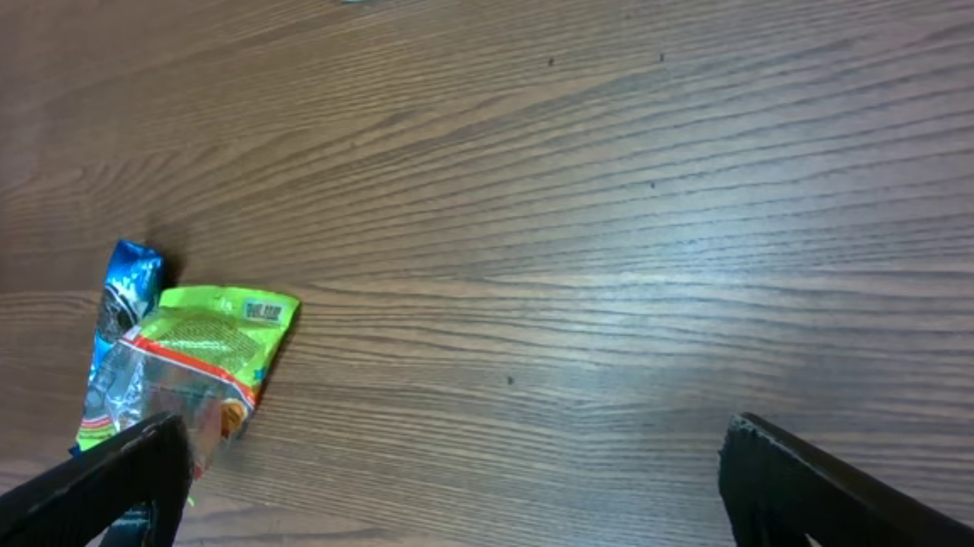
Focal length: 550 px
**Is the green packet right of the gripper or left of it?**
left

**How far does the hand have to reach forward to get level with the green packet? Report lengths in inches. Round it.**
9 inches

